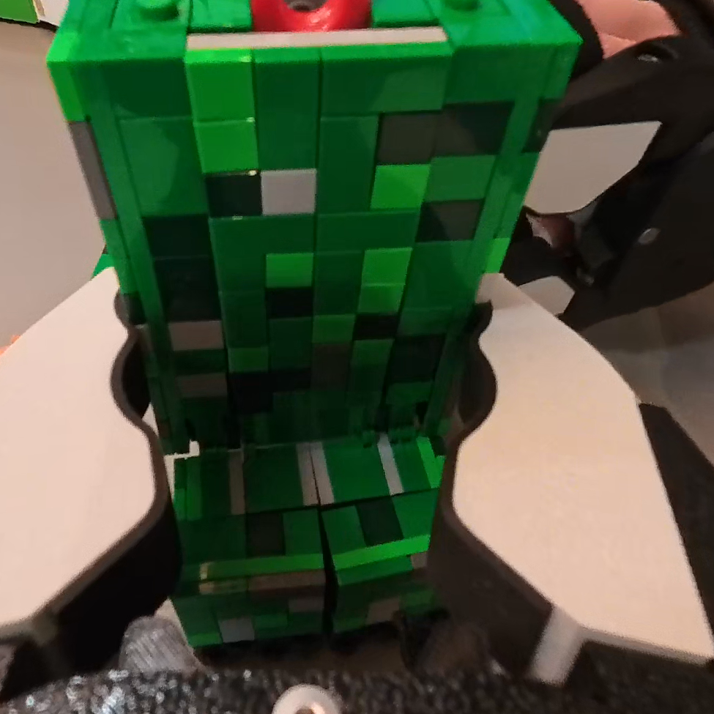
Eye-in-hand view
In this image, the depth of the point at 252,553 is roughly 0.13 meters.
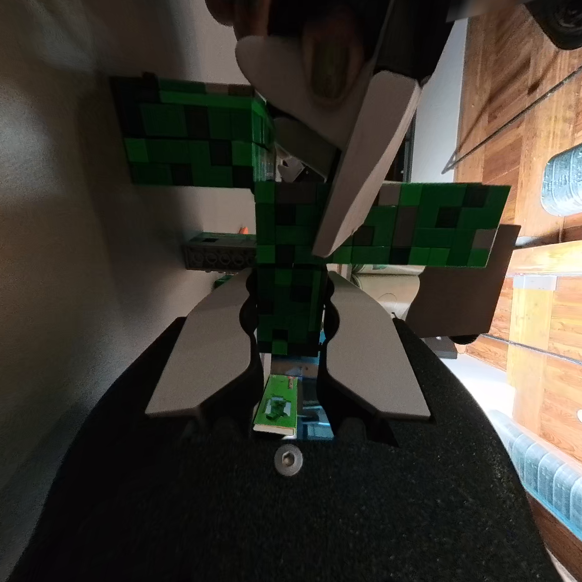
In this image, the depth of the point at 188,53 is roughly 0.13 meters.
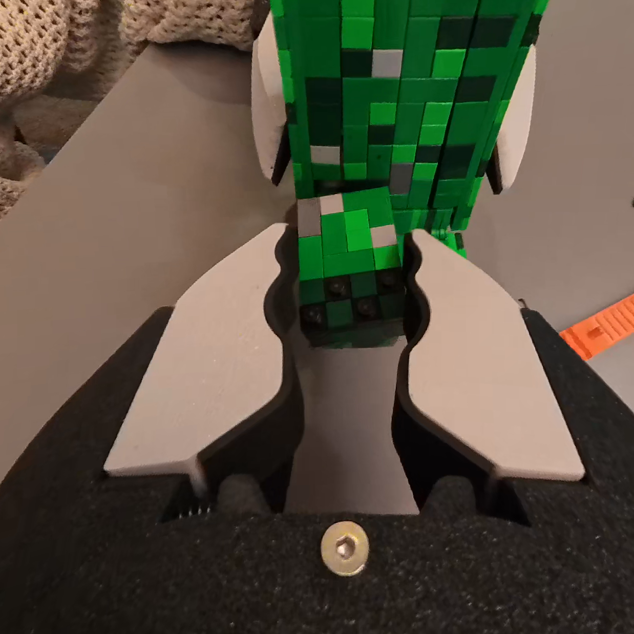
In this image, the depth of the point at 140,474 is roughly 0.07 meters.
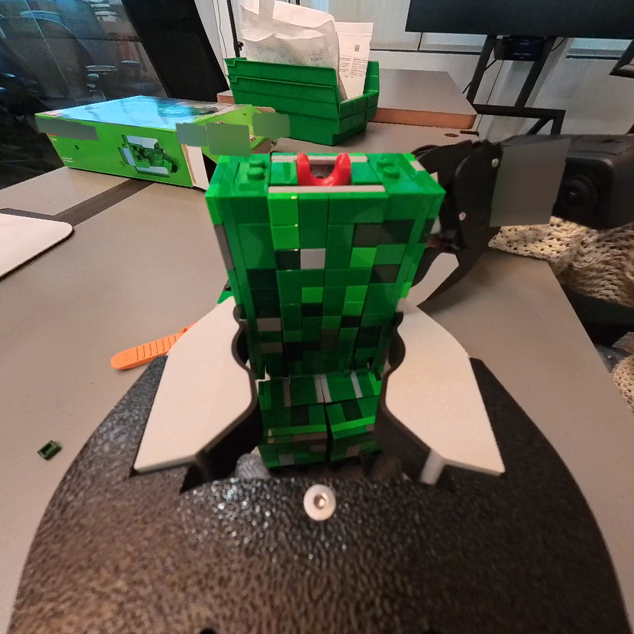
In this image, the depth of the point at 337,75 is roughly 0.50 meters.
